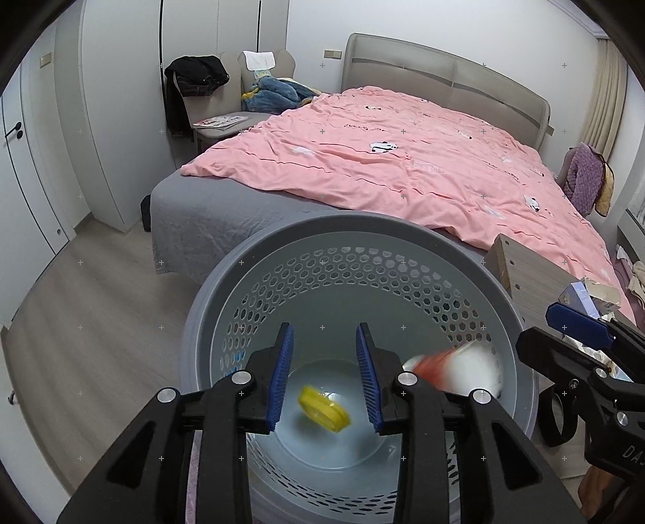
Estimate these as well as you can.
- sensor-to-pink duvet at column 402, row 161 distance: 24.8 inches
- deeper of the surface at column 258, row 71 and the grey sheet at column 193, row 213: the surface at column 258, row 71
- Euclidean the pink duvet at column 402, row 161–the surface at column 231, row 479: 29.1 inches
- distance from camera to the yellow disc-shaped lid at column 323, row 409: 10.7 inches
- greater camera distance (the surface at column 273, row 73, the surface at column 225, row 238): the surface at column 273, row 73
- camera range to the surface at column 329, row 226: 8.8 inches
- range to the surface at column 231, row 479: 1.5 inches
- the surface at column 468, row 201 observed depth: 20.4 inches
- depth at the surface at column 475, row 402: 2.4 inches
